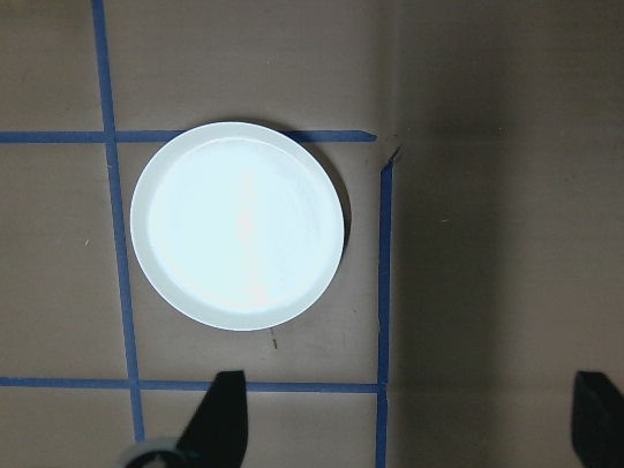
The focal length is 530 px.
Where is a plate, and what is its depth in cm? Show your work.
Pixel: (237, 216)
Endpoints: (130, 226), (343, 226)
Size in the image = 343 - 130 = 213 px
Physical size: about 18.2 cm
Distance from the camera = focal length * physical size / size in the image = 530 * 18.2 / 213 = 45.3 cm
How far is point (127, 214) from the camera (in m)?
0.47
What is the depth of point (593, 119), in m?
0.44
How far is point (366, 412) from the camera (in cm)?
50.3
